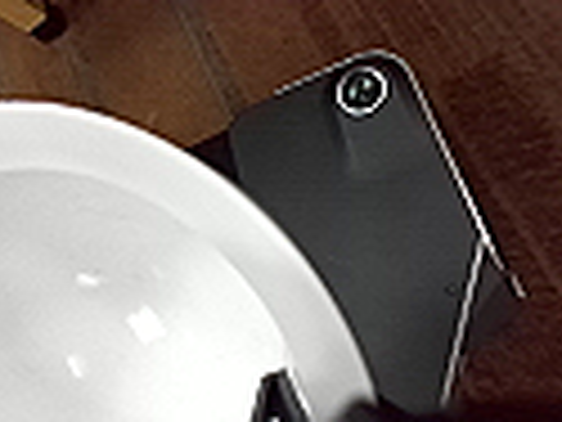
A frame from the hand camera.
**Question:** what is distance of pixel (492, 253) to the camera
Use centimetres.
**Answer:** 39.9 centimeters

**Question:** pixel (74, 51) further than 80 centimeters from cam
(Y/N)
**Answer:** Y

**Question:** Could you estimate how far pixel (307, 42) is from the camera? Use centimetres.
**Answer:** 79.9 centimeters

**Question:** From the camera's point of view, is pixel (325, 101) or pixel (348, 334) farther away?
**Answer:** Pixel (325, 101)

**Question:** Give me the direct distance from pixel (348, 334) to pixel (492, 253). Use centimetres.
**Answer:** 33.3 centimeters

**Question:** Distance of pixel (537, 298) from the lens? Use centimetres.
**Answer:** 63.1 centimeters

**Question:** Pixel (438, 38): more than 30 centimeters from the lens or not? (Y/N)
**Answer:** Y

